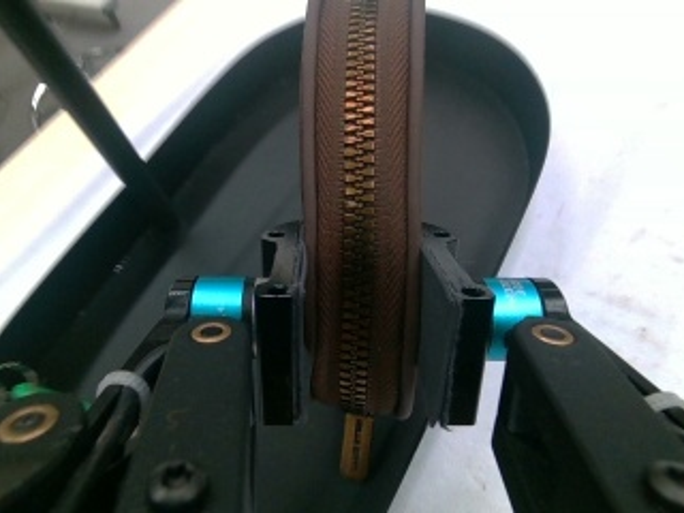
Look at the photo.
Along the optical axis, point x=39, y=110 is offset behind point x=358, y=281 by 42.5 inches.
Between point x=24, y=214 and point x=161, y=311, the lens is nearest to point x=161, y=311.
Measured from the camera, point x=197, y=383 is 2.4 inches away.
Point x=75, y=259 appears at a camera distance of 7.4 inches.
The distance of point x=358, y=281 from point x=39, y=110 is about 55.2 inches.
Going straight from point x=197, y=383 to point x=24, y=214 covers 10.1 inches.
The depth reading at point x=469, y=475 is 6.3 inches.
